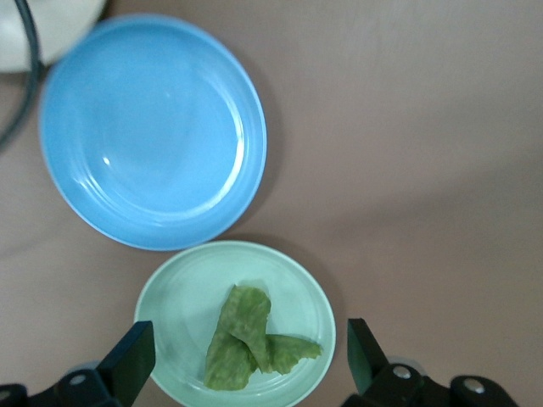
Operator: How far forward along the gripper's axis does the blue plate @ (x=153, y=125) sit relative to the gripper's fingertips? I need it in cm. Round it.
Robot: 14 cm.
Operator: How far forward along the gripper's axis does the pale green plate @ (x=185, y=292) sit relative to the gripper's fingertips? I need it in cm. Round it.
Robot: 15 cm.
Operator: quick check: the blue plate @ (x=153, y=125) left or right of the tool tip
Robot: Left.
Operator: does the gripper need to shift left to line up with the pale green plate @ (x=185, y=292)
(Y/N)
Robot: Y.
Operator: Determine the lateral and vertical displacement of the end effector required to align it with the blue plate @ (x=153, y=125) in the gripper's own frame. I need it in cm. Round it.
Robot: Left 9 cm / up 11 cm.
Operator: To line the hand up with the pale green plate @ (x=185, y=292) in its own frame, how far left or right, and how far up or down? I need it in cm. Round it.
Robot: Left 7 cm / down 4 cm.
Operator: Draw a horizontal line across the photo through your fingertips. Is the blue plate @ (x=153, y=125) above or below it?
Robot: Above.
